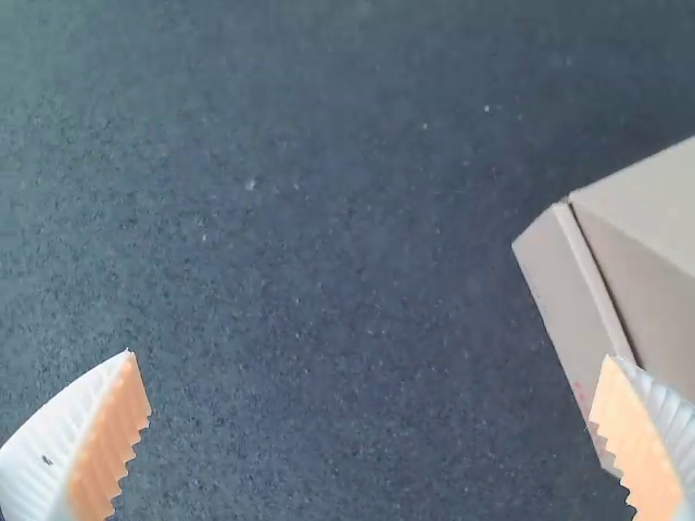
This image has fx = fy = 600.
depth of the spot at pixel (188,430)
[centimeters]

28.8 cm

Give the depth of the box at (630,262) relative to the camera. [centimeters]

20.1 cm

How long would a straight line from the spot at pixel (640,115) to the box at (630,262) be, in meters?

0.144 m

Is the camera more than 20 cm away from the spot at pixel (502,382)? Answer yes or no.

yes

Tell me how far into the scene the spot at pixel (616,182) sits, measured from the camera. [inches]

8.2 in

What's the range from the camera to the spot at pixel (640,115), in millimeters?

301 mm

